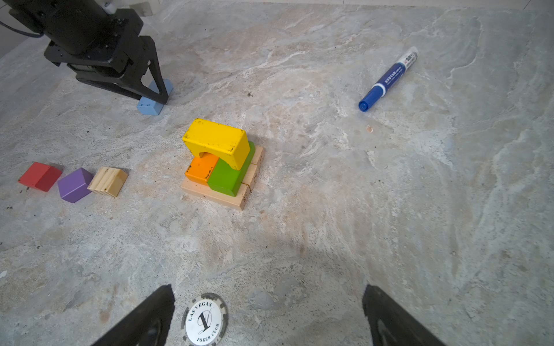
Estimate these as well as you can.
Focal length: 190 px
(1) From where this photo was taken, how far away is the blue block at <149, 104>?
A. 7.8 inches
B. 11.4 inches
Solution: B. 11.4 inches
(2) Tell me how wide the striped natural cube at <109, 181> is.
A. 2.5 inches
B. 4.7 inches
C. 1.4 inches
Solution: C. 1.4 inches
(3) So how far is the red cube at <40, 176> from the blue block at <149, 104>?
A. 6.2 inches
B. 4.0 inches
Solution: A. 6.2 inches
(4) Need depth of the blue marker pen at <389, 78> from the camera.
A. 21.6 inches
B. 10.1 inches
C. 4.7 inches
D. 2.2 inches
Solution: B. 10.1 inches
(5) What is the direct line distance between the blue marker pen at <389, 78> and the purple cube at <75, 184>?
A. 64.8 inches
B. 25.9 inches
C. 41.0 inches
D. 16.4 inches
Solution: D. 16.4 inches
